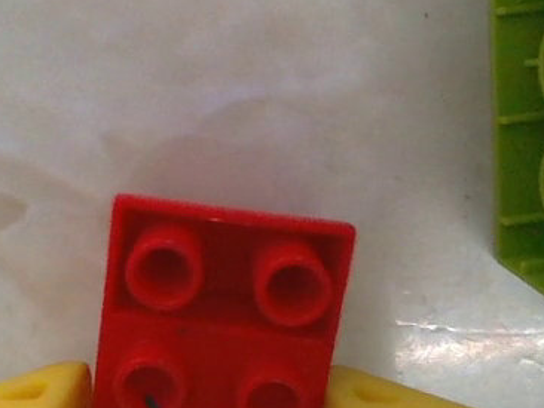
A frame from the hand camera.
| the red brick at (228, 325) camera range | 0.08 m |
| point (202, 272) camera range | 0.08 m |
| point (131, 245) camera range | 0.08 m |
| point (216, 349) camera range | 0.08 m |
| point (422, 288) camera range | 0.10 m |
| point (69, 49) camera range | 0.08 m |
